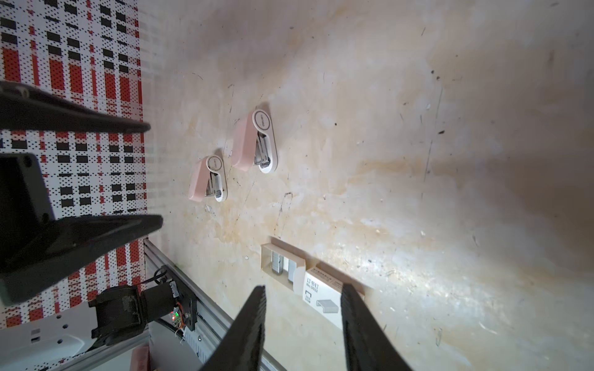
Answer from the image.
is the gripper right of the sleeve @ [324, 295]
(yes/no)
No
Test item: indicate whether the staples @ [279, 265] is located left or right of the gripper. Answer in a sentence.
Compared with the jaws, the staples @ [279, 265] is off to the left.
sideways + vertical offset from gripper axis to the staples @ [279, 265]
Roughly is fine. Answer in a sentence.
Aligning the claw with the staples @ [279, 265] in gripper coordinates takes 0.02 m left and 0.10 m down.
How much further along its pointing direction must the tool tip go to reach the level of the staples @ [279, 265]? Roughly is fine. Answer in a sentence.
The gripper's remaining advance to be level with the staples @ [279, 265] is 0.11 m.
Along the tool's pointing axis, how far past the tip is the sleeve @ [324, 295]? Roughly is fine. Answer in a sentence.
Looking down the gripper's axis, the fingertips are behind the sleeve @ [324, 295] by 0.06 m.
